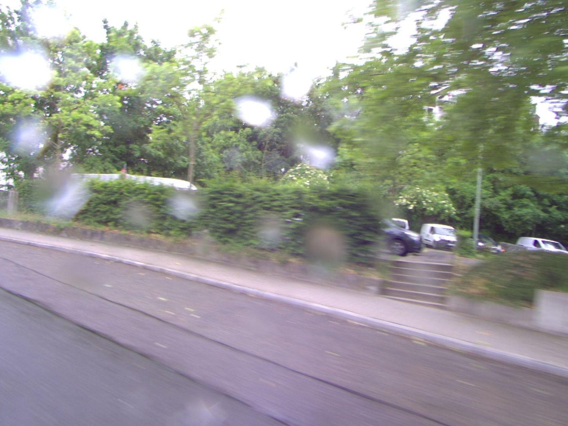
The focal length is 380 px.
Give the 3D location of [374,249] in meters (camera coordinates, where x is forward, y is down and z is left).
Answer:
(9.61, 0.88, -2.31)

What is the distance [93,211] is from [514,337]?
44.9ft

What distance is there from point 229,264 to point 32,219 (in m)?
9.72

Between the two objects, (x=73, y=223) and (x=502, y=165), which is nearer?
(x=502, y=165)

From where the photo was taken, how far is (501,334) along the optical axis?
658 centimetres

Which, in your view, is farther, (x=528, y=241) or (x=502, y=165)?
(x=528, y=241)

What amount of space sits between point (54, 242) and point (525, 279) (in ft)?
42.8

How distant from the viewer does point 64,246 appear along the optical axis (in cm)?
1173

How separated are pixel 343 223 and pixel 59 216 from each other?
1261 cm

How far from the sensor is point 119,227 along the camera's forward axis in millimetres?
13824

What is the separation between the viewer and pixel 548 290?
7182 millimetres

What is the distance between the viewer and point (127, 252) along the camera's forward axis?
1158 centimetres

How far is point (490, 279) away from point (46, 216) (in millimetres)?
15354

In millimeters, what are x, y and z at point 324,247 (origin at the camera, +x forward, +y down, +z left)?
(10409, 910, -1107)

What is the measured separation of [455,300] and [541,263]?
5.82ft

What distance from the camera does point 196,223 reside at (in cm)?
1237

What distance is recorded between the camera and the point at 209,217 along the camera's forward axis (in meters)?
12.2

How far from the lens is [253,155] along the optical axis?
31.9 metres

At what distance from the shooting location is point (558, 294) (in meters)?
7.05

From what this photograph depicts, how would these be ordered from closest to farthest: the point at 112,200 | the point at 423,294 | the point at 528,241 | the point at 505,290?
1. the point at 505,290
2. the point at 423,294
3. the point at 112,200
4. the point at 528,241

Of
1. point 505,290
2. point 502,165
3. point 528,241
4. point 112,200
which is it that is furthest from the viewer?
point 528,241

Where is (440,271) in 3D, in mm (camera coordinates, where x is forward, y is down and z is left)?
(9344, 1406, -3868)
